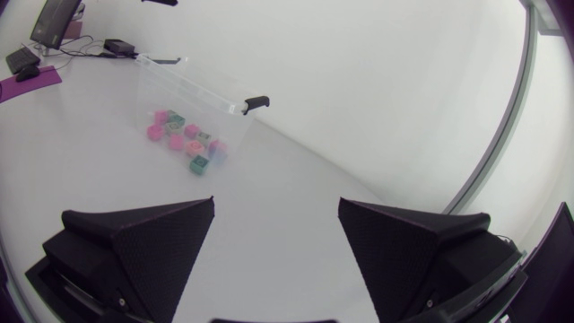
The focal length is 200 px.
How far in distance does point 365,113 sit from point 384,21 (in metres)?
0.370

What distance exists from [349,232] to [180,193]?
1.063 ft

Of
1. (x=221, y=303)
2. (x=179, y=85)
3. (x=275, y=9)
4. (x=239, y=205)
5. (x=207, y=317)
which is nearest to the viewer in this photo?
(x=207, y=317)

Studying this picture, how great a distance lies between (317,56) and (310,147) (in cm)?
35.2

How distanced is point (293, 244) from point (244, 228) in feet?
0.323

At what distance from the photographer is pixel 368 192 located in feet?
2.347

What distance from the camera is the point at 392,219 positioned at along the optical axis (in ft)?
0.192

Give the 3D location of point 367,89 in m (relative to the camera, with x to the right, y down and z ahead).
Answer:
(0.322, -0.226, 0.672)

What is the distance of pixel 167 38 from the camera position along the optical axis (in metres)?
0.810

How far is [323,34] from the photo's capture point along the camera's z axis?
0.648 metres

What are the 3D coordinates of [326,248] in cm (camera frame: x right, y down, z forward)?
(9.8, 20.1, 37.7)

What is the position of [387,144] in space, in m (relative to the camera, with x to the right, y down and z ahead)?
(0.418, -0.028, 0.713)

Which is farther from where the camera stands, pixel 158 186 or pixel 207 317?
pixel 158 186

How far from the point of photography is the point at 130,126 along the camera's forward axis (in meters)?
0.400

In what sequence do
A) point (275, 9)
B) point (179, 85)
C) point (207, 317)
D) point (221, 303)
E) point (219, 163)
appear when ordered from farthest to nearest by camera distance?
1. point (275, 9)
2. point (219, 163)
3. point (179, 85)
4. point (221, 303)
5. point (207, 317)

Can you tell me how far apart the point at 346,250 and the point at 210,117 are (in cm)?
38.6

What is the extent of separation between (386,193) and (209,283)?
78.1 centimetres

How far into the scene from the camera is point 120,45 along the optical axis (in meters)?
0.751

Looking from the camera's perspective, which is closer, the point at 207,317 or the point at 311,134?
the point at 207,317

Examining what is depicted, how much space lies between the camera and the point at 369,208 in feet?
0.240

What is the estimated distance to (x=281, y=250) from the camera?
32.9 cm

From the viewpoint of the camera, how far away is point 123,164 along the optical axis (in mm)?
306

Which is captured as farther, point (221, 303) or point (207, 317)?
point (221, 303)
